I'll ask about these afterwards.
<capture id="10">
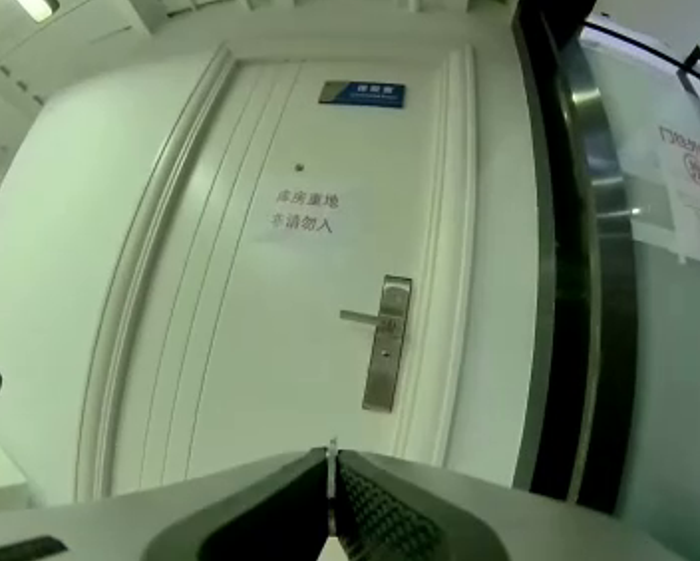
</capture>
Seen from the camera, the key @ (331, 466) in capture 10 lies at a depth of 0.092m.
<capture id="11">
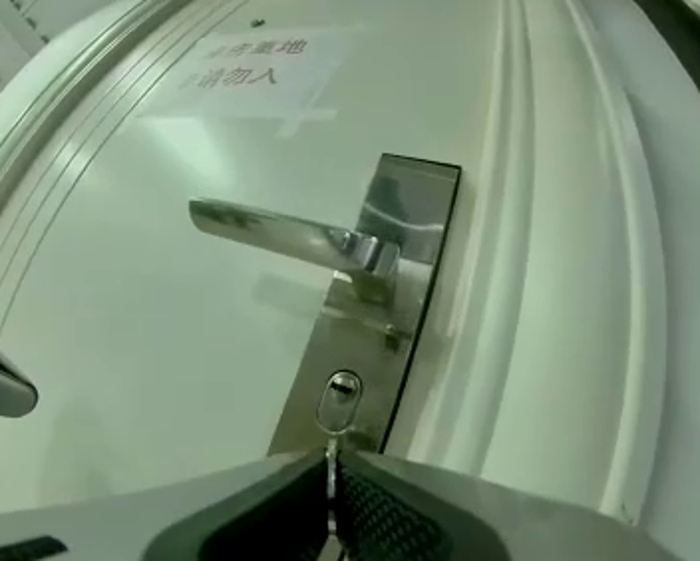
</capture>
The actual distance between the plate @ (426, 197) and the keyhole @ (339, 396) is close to 0.164m.
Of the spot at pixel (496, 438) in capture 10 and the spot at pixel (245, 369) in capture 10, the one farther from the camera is the spot at pixel (245, 369) in capture 10.
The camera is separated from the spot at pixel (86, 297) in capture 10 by 0.797m.
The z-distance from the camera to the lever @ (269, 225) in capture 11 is 0.163m.
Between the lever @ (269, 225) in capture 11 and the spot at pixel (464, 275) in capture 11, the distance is 0.134m.
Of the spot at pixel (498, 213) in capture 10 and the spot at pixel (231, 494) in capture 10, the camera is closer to the spot at pixel (231, 494) in capture 10.
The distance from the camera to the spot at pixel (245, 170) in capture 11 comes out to 0.283m.
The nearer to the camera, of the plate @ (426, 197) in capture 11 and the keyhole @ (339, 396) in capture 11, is the keyhole.
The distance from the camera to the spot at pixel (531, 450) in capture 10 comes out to 0.559m.
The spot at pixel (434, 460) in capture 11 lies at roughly 0.146m from the camera.
